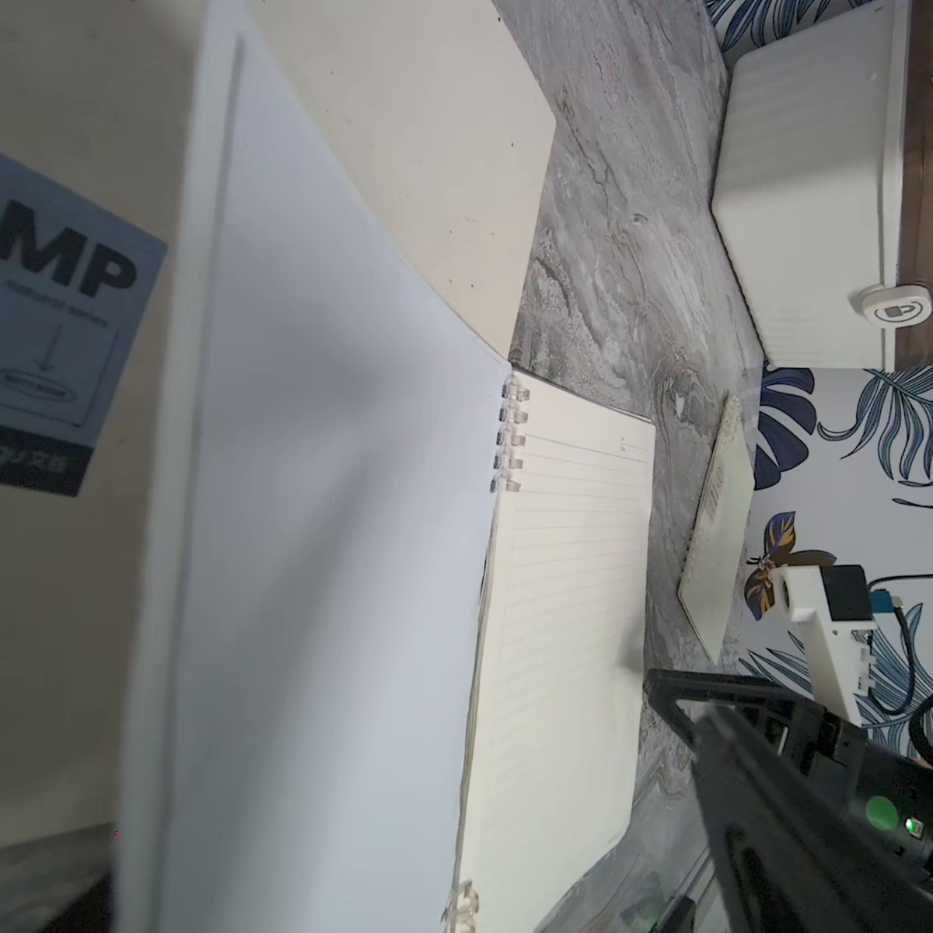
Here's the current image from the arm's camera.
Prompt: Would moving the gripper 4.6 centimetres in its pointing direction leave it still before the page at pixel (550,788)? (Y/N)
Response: Y

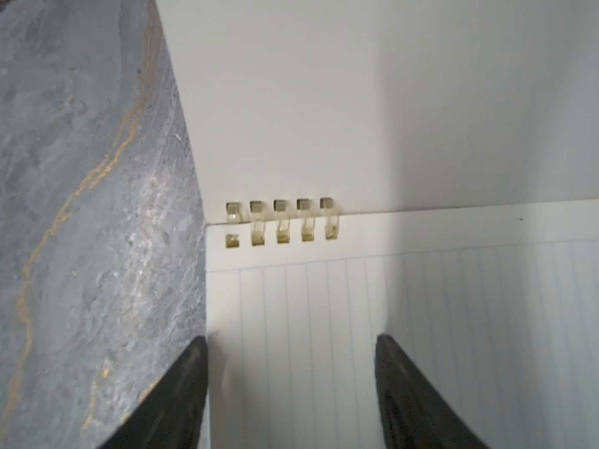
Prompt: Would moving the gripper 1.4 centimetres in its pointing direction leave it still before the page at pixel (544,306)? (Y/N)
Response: Y

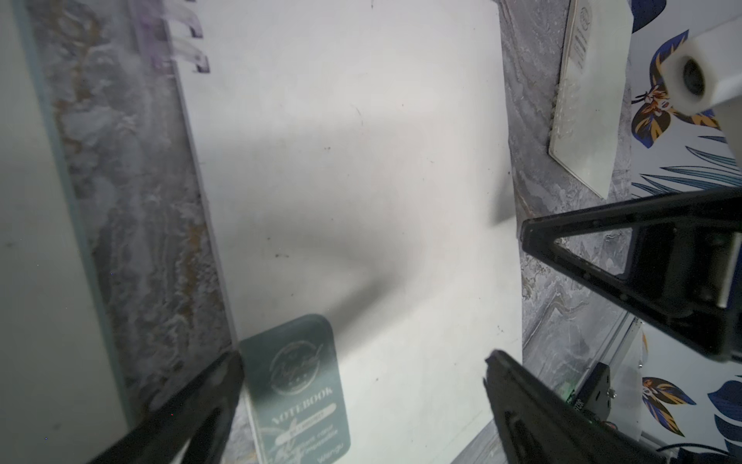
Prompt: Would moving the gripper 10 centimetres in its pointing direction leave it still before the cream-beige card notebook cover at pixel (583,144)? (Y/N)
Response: Y

